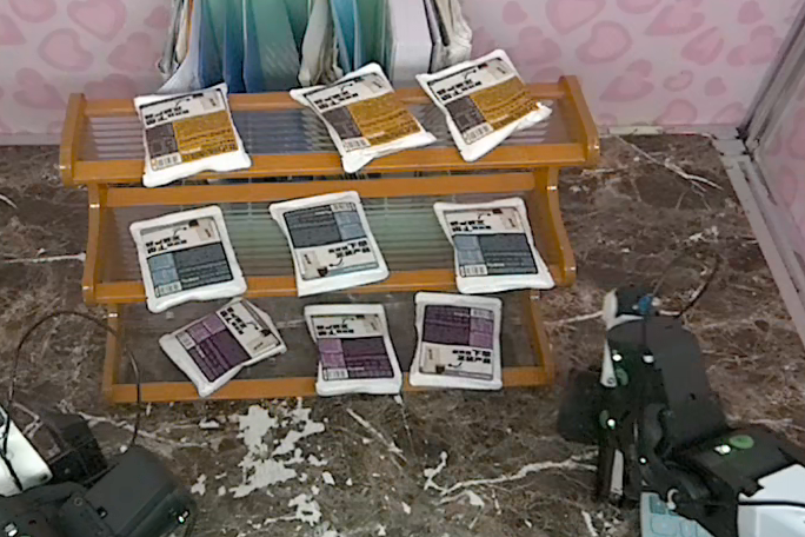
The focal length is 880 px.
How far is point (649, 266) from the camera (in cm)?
109.7
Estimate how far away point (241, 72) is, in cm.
99.3
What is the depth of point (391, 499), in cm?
90.7
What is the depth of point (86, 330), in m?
1.042
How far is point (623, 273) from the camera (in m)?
1.088
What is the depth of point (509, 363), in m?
0.984
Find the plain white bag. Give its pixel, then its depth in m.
(211, 346), 0.984 m
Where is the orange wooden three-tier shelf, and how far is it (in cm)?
(353, 238), 91.3 cm
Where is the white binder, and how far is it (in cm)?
(408, 38), 96.4 cm
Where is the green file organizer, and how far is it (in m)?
(255, 20), 1.124 m
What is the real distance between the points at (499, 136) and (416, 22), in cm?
23.3
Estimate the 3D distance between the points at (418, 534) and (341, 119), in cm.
42.2
